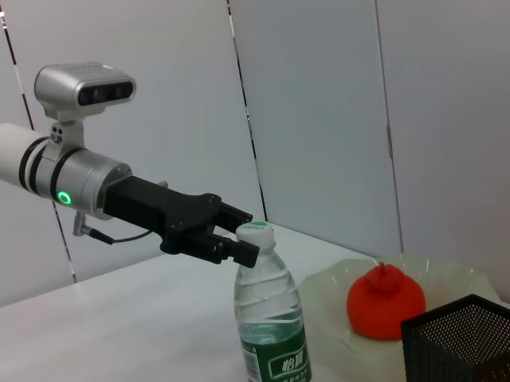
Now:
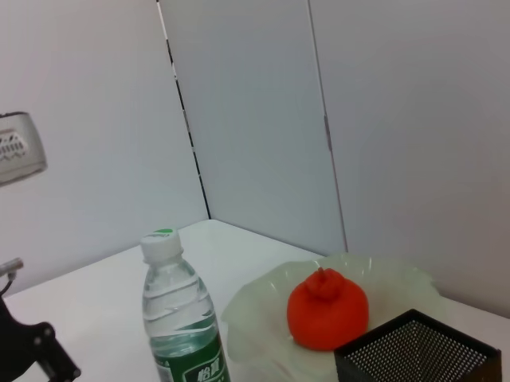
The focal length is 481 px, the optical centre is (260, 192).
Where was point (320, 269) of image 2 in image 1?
[381, 264]
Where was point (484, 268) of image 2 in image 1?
out of view
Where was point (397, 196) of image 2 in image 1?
[456, 202]
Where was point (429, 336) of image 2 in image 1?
[488, 318]
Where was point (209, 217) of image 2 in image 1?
[266, 220]
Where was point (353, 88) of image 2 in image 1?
[416, 100]
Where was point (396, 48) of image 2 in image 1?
[460, 63]
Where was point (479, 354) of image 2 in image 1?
out of view
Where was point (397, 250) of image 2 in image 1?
[453, 254]
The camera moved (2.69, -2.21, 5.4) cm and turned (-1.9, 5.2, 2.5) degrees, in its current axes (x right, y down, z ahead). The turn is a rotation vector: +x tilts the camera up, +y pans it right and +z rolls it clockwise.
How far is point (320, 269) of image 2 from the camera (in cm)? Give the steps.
Same point in image 1: (381, 264)
Lens distortion: small
With the camera's turn undone = (381, 264) rotated by (1.9, -5.2, -2.5) degrees = (338, 242)
Shift in y = 242 − 269 = -27 px
Pixels from centre = 242 − 192 = 50 px
Depth = (focal length × move down − pixels from centre × move ahead) / shift = (481 × (-2.21) − 50 × 5.4) / (-27) = (-1063.01 − 270) / (-27) = -1333.01 / (-27) = 49.4 cm
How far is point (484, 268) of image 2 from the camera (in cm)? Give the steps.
Same point in image 1: out of view, so can't triangulate
Estimated depth ≈ 50.9 cm
